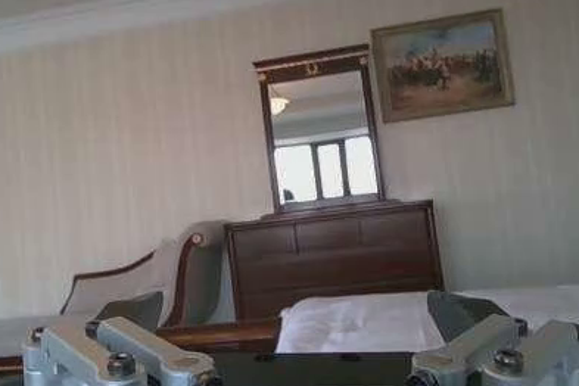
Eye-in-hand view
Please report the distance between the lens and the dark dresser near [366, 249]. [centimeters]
The camera is 310.4 cm from the dark dresser near [366, 249].

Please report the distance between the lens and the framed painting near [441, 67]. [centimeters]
The camera is 352.9 cm from the framed painting near [441, 67].

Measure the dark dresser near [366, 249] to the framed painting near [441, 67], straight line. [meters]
1.255 m

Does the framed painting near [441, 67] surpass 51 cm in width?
yes

